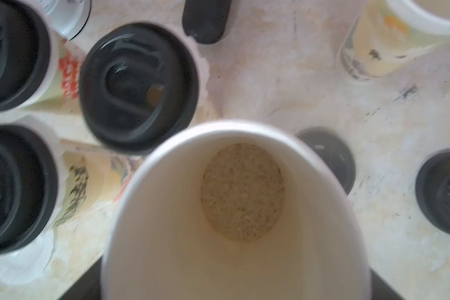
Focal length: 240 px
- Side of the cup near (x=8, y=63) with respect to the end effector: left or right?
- left
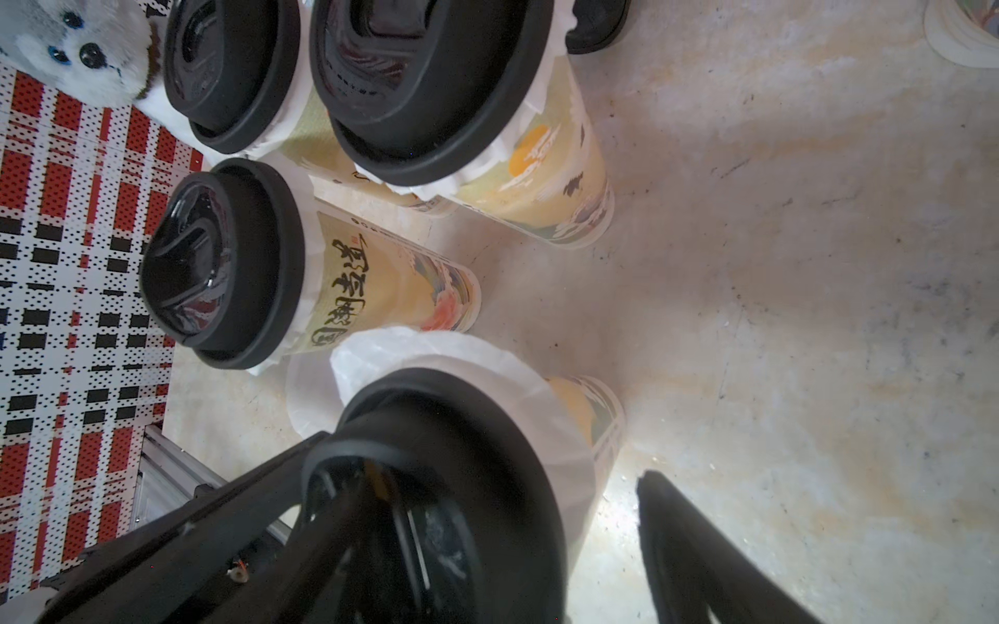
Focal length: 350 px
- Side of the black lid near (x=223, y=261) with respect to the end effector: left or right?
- left
